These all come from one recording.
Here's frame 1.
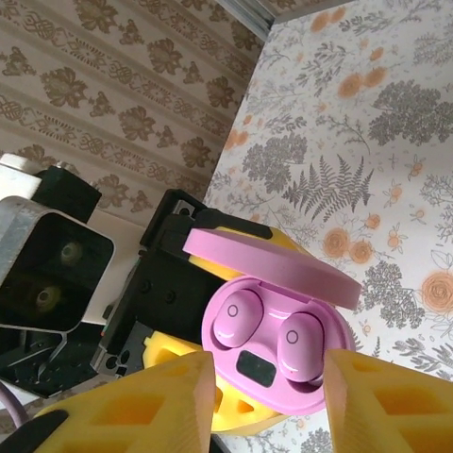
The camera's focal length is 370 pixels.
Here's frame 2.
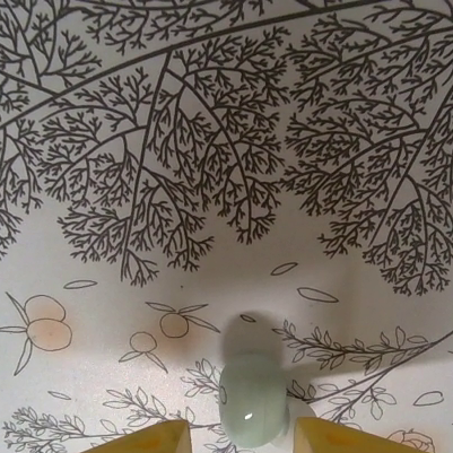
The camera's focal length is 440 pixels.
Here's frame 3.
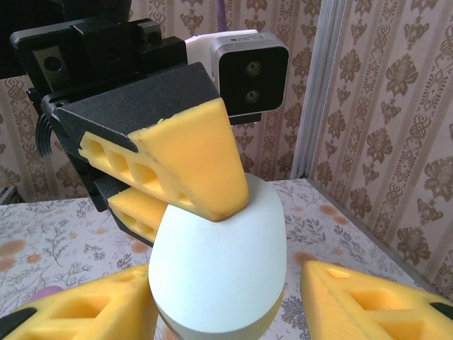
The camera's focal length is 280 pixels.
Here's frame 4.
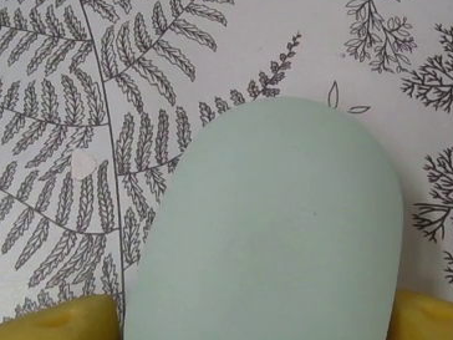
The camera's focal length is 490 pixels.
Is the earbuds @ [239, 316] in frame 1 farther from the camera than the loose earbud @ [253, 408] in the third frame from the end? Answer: Yes.
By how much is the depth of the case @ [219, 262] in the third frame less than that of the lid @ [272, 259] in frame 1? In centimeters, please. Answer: 2 centimeters.
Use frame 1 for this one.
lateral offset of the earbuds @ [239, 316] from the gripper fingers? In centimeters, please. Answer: Left 1 centimeter.
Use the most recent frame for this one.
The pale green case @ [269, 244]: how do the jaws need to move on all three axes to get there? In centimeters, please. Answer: Right 0 centimeters; up 2 centimeters; back 0 centimeters.
